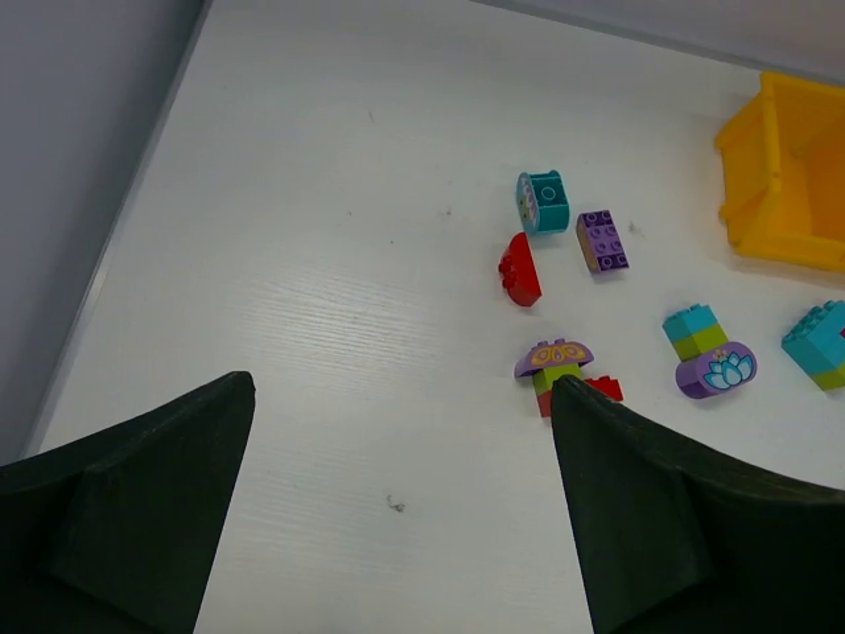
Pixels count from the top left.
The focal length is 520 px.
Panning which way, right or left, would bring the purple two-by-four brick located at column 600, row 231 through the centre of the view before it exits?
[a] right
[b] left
a
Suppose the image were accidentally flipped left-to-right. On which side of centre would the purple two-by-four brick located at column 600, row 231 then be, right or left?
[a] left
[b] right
a
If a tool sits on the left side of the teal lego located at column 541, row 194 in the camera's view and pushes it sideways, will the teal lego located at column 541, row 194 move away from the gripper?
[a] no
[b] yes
b
